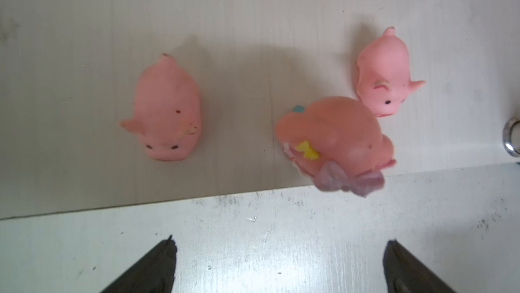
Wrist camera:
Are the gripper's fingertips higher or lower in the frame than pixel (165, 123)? lower
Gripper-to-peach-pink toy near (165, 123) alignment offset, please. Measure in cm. 5.4cm to the left, 4.8cm up
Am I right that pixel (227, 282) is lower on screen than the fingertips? yes
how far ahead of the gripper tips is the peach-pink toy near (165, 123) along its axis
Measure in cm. approximately 2.8cm
